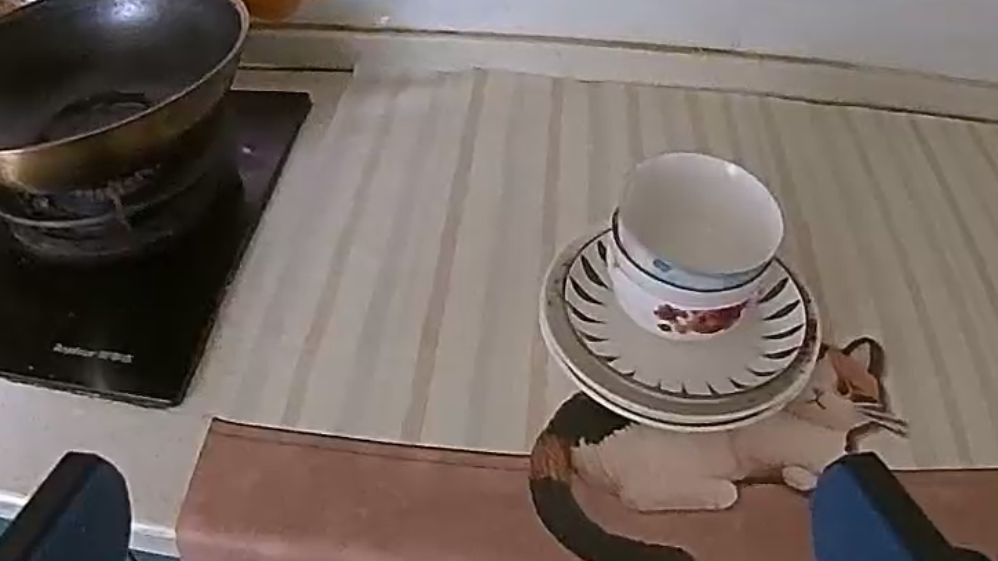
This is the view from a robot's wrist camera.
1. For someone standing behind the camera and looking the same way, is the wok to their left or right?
Left.
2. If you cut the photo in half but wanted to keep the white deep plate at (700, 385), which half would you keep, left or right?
Right.
